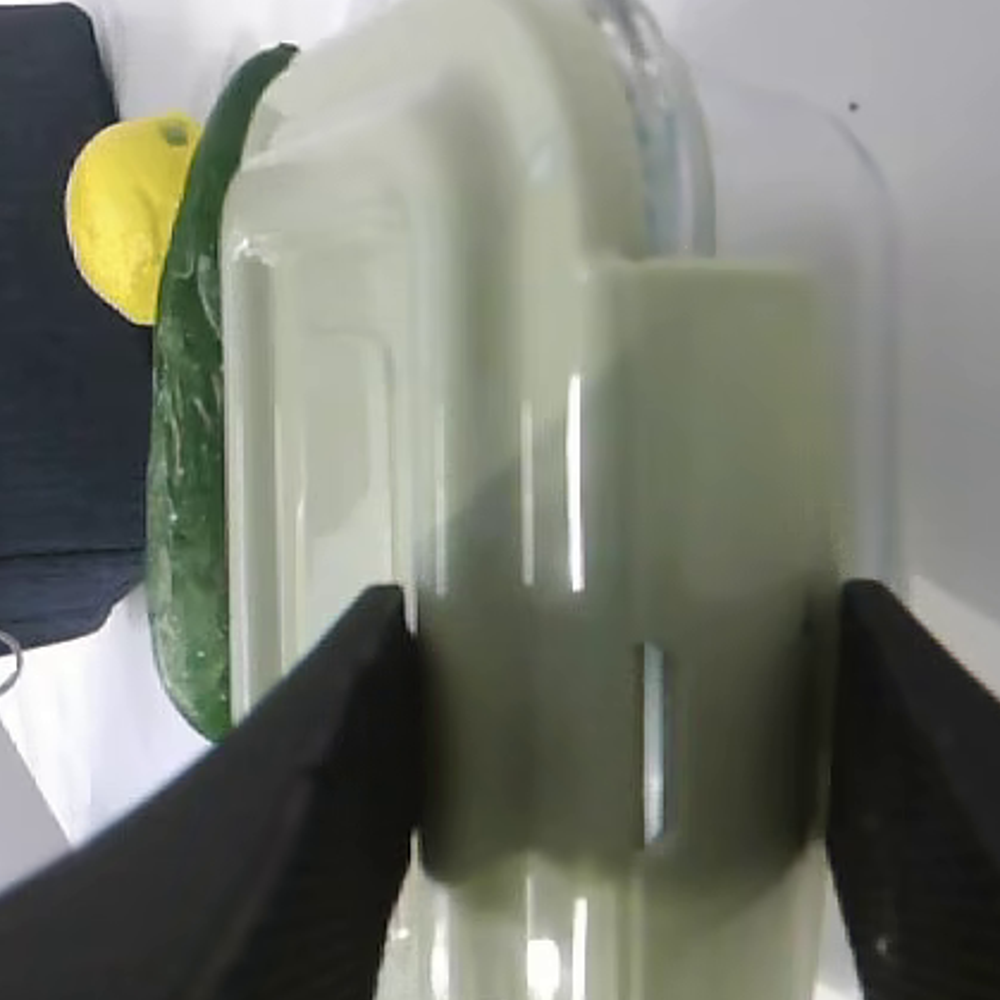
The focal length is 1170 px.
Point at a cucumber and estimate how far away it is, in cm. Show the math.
Location: (187, 497)
Edge pixels: (176, 706), (236, 71)
Span in the image = sqrt((236 - 176)^2 + (706 - 71)^2) = 638 px
Real span ≈ 15.4 cm
Distance = focal length * real span / span in the image = 1170 * 15.4 / 638 = 28.2 cm
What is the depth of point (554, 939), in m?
0.10
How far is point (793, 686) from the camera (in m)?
0.10
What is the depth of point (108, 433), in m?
0.41
